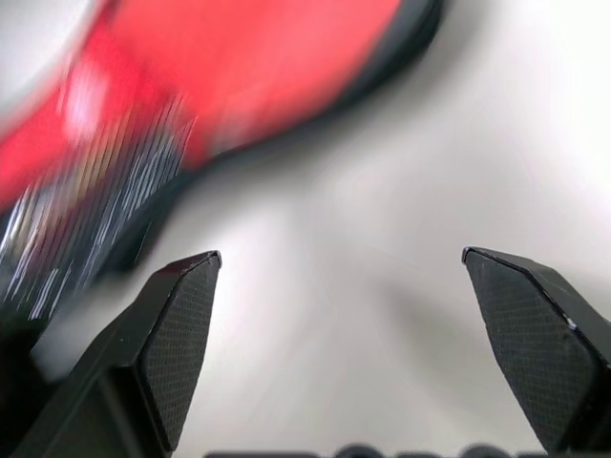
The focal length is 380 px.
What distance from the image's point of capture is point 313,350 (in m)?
0.164

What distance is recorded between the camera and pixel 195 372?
85mm

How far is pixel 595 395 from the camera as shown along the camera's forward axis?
0.061 meters

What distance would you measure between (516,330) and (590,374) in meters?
0.020

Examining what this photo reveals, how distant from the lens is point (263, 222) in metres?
0.182

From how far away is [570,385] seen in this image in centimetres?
6.4

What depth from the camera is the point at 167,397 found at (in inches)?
2.68

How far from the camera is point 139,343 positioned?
0.061 metres

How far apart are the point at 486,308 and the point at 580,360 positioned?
1.34 inches

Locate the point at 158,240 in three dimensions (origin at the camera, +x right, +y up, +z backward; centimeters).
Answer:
(-6.9, -0.6, -18.3)

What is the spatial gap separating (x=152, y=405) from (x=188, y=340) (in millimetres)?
18

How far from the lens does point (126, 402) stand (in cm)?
6.0

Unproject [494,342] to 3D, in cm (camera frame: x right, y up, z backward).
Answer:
(4.7, -2.8, -9.1)

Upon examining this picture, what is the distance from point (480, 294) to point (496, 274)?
0.012 metres

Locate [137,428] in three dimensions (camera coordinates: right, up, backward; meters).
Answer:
(-0.028, -0.034, -0.064)

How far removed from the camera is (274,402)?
162mm

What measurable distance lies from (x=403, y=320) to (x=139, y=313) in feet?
0.362

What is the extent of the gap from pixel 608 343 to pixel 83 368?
8.5 centimetres
